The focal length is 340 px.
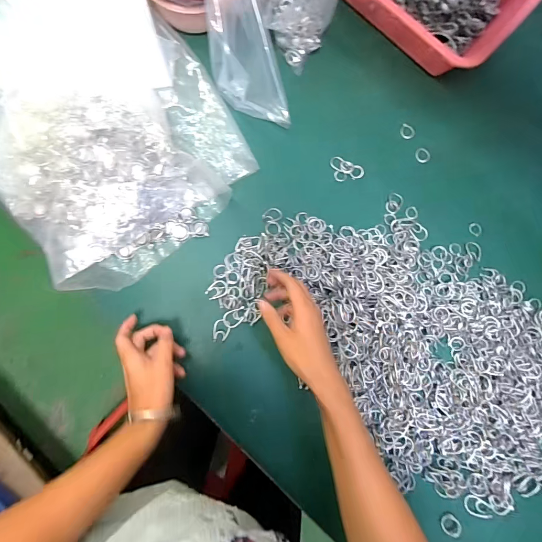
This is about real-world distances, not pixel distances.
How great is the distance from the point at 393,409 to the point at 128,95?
60.5 centimetres

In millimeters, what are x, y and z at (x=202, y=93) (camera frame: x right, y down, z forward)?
(-110, -285, 504)

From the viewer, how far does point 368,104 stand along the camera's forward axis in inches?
21.83

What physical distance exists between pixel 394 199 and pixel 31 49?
600mm

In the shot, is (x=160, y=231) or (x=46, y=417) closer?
(x=160, y=231)

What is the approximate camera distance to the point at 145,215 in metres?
0.471

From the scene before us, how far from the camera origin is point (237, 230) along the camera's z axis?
0.639 meters

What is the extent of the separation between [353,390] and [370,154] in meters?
0.364

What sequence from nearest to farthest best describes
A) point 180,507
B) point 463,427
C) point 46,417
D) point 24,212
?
1. point 180,507
2. point 24,212
3. point 463,427
4. point 46,417

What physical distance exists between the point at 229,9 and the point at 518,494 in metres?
0.786

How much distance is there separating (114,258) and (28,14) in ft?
1.280

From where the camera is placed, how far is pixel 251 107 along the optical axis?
0.505 m

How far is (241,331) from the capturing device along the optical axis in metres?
0.504

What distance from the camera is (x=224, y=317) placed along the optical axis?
502mm

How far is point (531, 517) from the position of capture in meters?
0.550

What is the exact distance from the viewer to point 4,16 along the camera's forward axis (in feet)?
1.441

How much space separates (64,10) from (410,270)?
2.143 feet

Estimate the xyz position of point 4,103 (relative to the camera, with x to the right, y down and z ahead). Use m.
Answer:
(-0.396, -0.251, 0.450)

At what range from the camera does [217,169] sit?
50.2cm

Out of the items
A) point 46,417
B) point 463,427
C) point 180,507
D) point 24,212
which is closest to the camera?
point 180,507

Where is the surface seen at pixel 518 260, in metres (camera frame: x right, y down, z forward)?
(0.395, -0.025, 0.593)

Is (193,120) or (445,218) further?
(445,218)

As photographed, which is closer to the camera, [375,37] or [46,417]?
[375,37]
